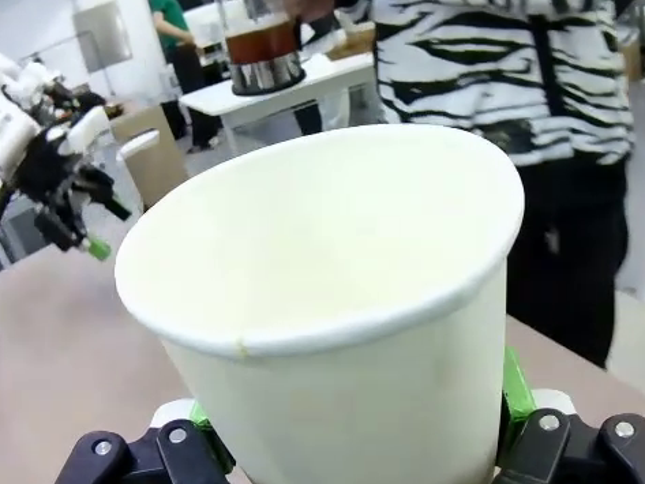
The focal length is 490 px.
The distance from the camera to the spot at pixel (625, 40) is 3.613 metres.
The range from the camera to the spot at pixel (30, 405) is 0.508 metres.
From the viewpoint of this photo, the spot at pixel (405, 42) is 0.542 metres away.
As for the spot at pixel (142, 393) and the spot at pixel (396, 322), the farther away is the spot at pixel (142, 393).
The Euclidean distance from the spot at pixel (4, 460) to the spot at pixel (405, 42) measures 0.662 metres.
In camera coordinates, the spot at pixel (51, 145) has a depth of 0.537 metres.
